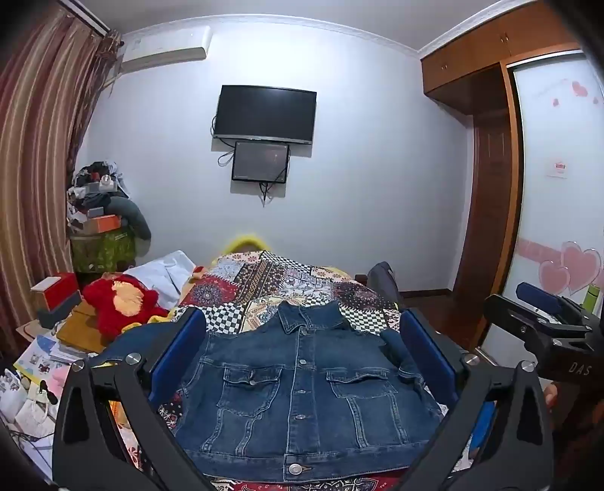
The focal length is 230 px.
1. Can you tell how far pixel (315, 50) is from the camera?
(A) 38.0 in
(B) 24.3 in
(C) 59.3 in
(C) 59.3 in
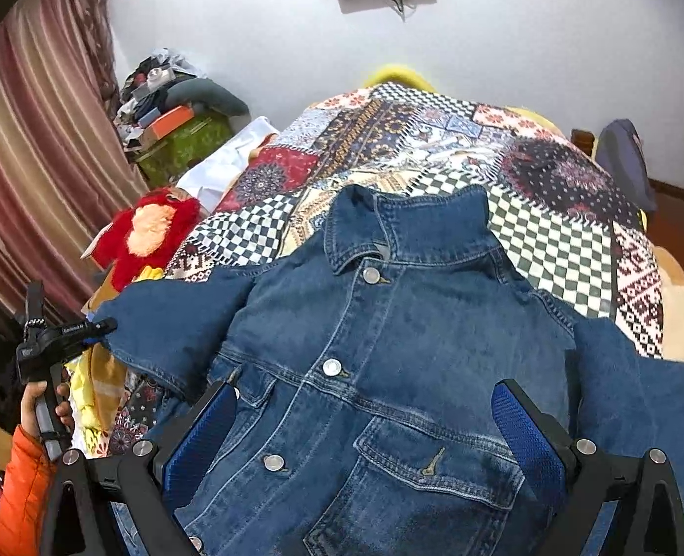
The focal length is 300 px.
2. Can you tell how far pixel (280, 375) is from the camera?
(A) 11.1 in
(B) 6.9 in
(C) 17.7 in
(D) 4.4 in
(A) 11.1 in
